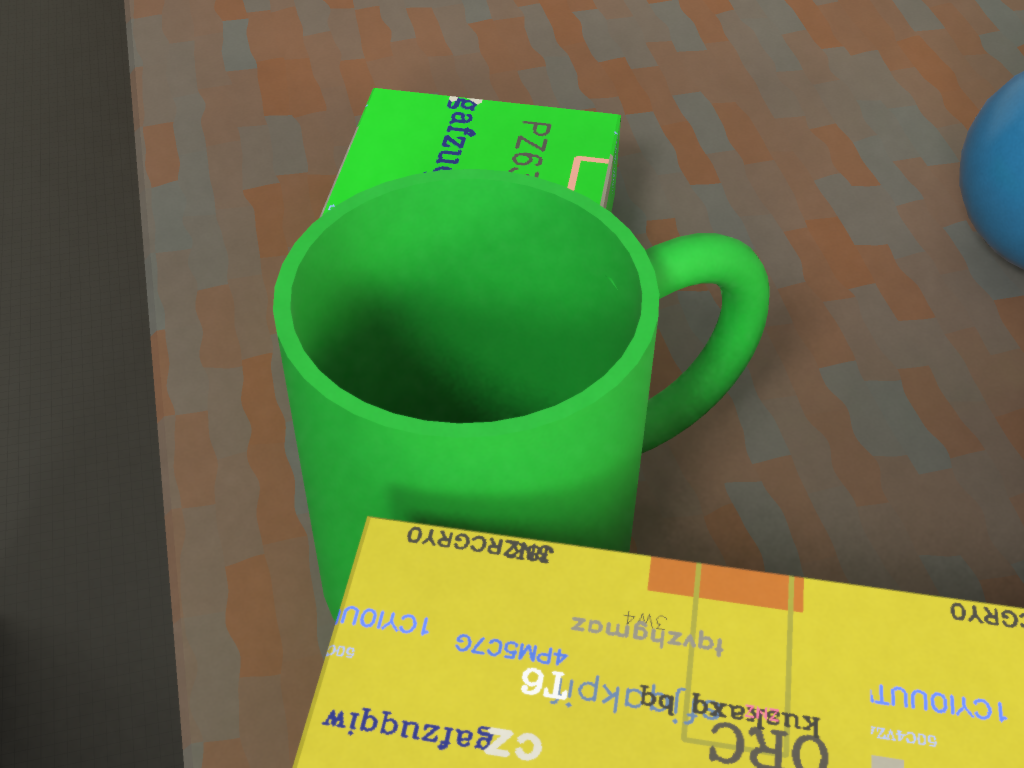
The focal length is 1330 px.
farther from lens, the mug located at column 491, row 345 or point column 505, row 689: The mug located at column 491, row 345.
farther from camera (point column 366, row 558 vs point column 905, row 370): Point column 905, row 370.
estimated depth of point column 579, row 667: 19.3 cm.
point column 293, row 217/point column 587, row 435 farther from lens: Point column 293, row 217.
